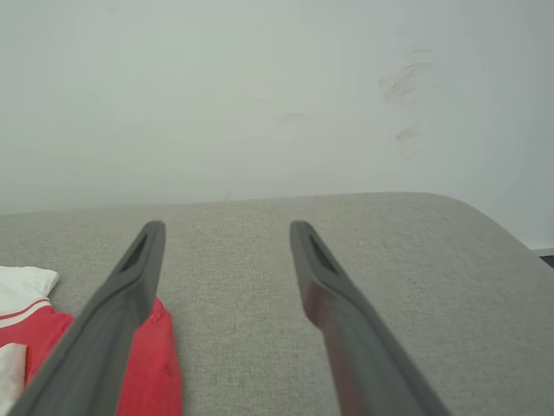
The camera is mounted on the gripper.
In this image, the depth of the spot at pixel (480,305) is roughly 0.29 m.
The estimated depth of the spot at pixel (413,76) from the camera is 0.59 m.
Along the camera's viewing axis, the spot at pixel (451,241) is 0.38 m out.
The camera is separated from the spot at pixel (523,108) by 0.65 m.
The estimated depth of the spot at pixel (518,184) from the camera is 0.74 m.
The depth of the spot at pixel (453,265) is 0.34 m.
